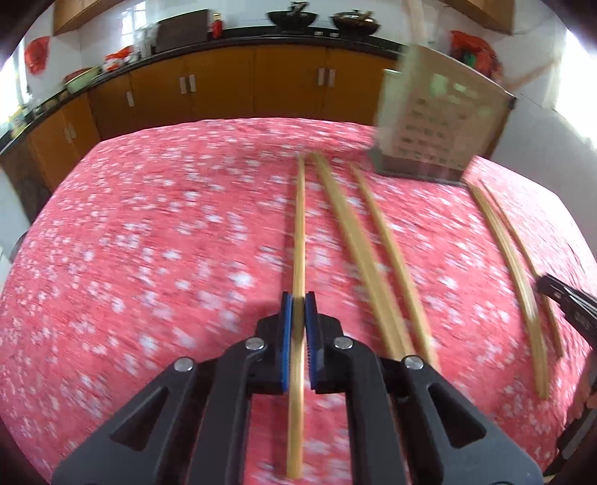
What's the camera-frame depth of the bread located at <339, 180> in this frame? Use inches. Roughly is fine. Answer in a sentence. I don't see the bread anywhere in the frame.
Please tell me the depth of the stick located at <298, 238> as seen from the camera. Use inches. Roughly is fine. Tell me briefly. Approximately 6 in.
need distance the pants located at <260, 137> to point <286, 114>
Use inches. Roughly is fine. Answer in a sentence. I'd need a view that shows the pants, and this one doesn't.
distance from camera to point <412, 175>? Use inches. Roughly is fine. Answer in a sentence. I'd estimate 9 in.
